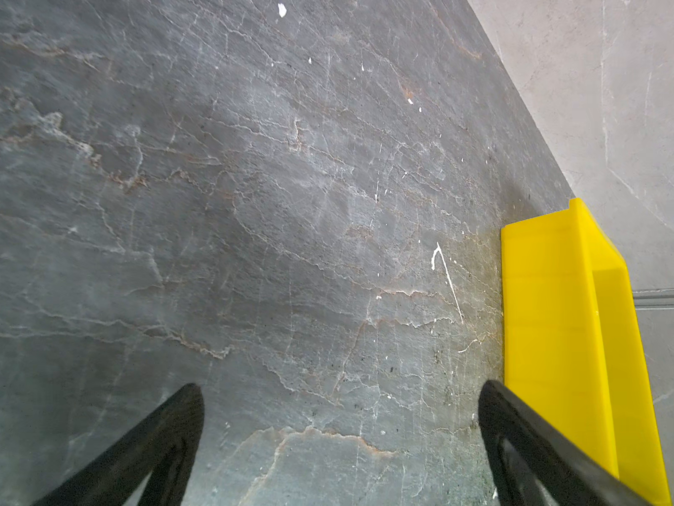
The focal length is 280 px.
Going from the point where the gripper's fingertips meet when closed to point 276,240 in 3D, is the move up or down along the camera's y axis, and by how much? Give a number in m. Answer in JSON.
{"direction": "up", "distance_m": 0.055}

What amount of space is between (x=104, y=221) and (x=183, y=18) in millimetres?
110

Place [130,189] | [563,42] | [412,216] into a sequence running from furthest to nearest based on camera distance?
1. [563,42]
2. [412,216]
3. [130,189]

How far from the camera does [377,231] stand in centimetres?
20.5

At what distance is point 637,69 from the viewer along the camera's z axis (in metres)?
0.403

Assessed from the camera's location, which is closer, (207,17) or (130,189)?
(130,189)

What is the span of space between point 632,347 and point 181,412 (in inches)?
17.70

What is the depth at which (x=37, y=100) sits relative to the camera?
10.9cm

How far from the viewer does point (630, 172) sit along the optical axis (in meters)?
0.514

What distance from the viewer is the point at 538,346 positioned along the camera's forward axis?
25.3 centimetres

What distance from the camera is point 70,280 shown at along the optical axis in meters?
0.107

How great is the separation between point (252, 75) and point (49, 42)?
8.6 centimetres

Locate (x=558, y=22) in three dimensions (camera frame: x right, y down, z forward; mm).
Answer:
(322, -311, 394)

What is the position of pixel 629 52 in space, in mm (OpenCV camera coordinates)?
(423, -271, 392)

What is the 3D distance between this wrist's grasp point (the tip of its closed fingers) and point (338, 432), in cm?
7.8

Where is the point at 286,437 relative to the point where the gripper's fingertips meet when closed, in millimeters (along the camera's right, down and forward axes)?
(-26, 37, 47)

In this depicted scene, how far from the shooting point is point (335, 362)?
16.6 cm

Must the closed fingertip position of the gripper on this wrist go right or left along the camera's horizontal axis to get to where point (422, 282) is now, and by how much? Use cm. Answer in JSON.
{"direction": "right", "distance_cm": 6.8}

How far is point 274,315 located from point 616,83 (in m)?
0.608

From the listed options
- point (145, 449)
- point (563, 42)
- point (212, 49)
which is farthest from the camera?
point (563, 42)

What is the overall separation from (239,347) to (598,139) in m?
0.668

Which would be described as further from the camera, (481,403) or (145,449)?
(481,403)

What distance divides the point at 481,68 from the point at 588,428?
39.7cm

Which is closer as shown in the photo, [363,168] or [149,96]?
[149,96]

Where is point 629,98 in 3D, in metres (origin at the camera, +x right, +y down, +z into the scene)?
(0.463, -0.229, 0.431)

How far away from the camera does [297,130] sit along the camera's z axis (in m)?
0.178

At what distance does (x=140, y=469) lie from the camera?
7.1 cm
